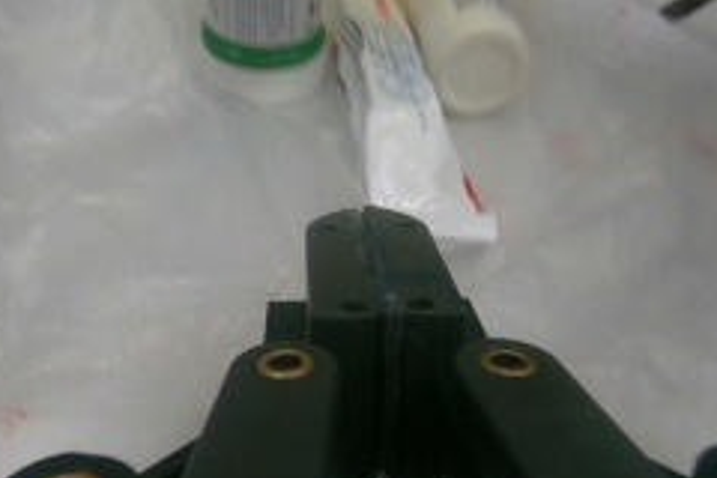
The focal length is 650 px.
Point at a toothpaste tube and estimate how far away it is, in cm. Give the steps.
Position in the image: (407, 129)
Edges: (354, 129), (433, 94)
Span in pixels = √((433 − 354)² + (129 − 94)²) = 86 px
True span ≈ 2.5 cm
Distance from the camera = focal length × true span / span in pixels = 650 × 2.5 / 86 = 18.9 cm
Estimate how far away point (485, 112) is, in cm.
20.6
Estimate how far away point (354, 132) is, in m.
0.192
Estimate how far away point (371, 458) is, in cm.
9.6
